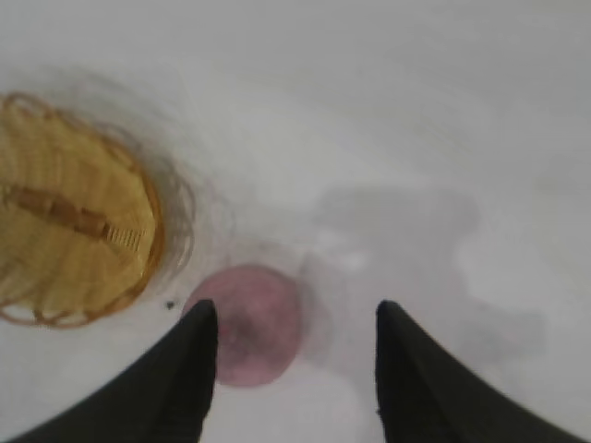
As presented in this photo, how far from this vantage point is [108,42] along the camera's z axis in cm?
30.2

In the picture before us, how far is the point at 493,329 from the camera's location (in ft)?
0.83

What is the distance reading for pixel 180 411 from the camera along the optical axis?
0.09m

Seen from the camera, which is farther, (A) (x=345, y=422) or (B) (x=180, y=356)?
(A) (x=345, y=422)

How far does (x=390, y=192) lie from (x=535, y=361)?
11.6 centimetres

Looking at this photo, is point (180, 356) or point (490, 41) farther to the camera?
point (490, 41)

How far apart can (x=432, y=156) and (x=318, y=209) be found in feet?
0.23

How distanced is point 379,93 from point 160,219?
0.15m

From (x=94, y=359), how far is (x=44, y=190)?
107 millimetres

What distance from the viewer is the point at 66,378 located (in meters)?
0.30

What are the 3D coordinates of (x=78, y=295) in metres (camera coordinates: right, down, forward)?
(-0.128, 0.049, 0.279)

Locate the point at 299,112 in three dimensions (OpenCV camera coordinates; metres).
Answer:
(0.001, -0.059, 0.279)

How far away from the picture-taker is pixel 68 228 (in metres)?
0.28

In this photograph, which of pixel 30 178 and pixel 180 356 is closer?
pixel 180 356

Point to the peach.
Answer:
(253,324)

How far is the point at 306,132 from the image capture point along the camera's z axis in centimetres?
27.7

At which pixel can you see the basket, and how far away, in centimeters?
(69, 234), 28.2 centimeters

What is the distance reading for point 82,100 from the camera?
0.30m

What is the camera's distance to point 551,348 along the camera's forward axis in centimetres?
24.9
